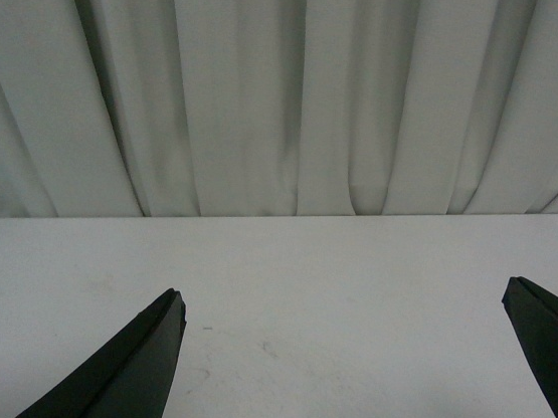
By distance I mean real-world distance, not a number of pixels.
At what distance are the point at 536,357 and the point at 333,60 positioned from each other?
417 millimetres

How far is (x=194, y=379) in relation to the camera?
377 millimetres

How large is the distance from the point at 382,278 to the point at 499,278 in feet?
0.472

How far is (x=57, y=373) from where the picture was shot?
39.3 centimetres

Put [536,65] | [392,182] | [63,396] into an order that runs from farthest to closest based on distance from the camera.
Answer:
[392,182]
[536,65]
[63,396]

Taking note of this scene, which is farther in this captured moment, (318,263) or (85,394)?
(318,263)

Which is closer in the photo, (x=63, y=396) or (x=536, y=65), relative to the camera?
(x=63, y=396)

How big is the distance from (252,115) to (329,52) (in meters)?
0.121

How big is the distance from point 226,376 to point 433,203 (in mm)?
385

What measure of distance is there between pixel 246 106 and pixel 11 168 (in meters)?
0.358

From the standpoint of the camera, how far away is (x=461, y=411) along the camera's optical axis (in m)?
0.338

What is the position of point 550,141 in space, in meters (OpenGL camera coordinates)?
(0.355, 0.089, -0.504)

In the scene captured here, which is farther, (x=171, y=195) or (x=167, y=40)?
(x=171, y=195)

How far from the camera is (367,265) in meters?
0.510

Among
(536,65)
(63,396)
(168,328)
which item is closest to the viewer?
(63,396)

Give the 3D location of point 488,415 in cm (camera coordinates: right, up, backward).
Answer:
(17.8, -17.6, -33.4)

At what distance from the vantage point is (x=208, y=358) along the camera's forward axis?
15.66 inches

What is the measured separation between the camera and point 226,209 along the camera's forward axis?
1.996 feet

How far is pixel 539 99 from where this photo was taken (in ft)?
1.545

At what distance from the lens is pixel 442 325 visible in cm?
42.3

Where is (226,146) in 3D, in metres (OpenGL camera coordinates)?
(-0.069, 0.083, -0.531)

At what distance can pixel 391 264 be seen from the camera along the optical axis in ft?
1.673

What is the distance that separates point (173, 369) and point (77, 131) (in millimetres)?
511
